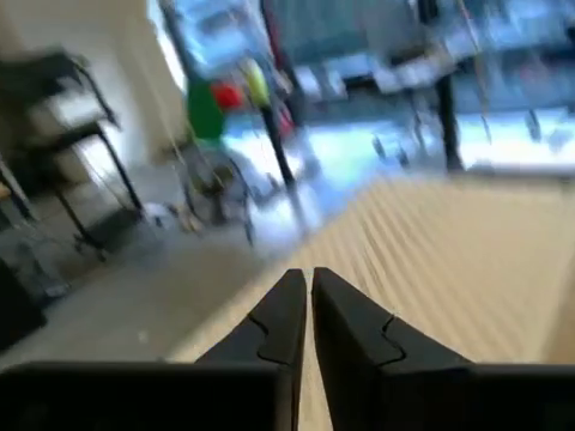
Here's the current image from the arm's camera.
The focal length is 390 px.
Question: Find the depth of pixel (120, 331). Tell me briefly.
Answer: The z-distance from the camera to pixel (120, 331) is 205.1 cm.

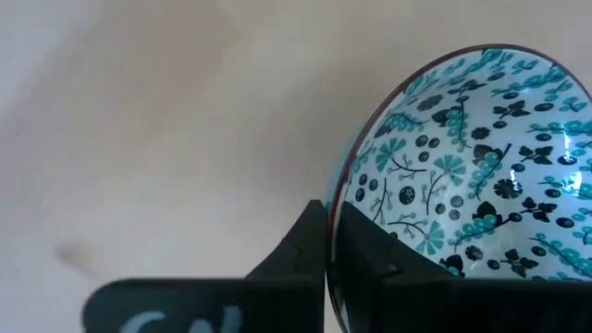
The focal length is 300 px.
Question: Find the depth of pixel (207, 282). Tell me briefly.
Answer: The z-distance from the camera to pixel (207, 282) is 3.4 cm.

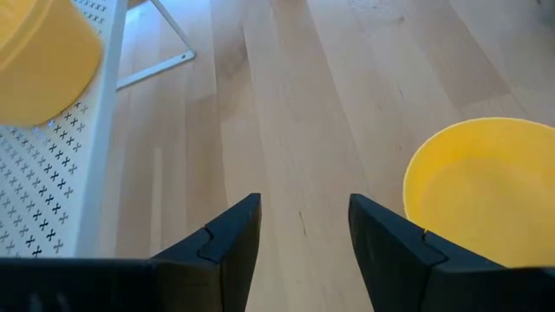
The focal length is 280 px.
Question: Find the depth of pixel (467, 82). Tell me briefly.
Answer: The z-distance from the camera to pixel (467, 82) is 26.5 cm.

